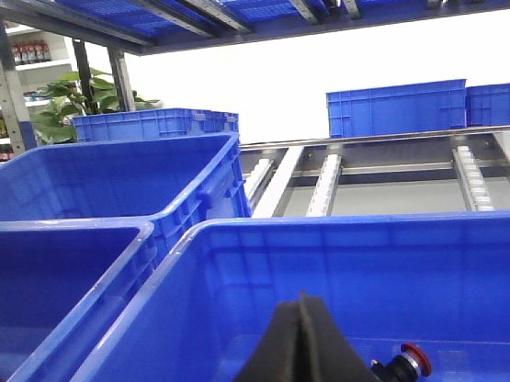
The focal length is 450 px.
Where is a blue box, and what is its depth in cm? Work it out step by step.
Pixel: (427, 106)
Edges: (329, 116), (464, 103)
Size in the image = √((464 − 329)² + (116 − 103)²) = 136 px
True size ≈ 41.4 cm
Depth = focal length × true size / size in the image = 450 × 41.4 / 136 = 137.0 cm
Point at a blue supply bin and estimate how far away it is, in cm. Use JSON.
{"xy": [484, 288], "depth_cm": 46.8}
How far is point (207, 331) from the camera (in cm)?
49.9
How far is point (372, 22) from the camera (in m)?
1.933
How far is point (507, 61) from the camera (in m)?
1.911
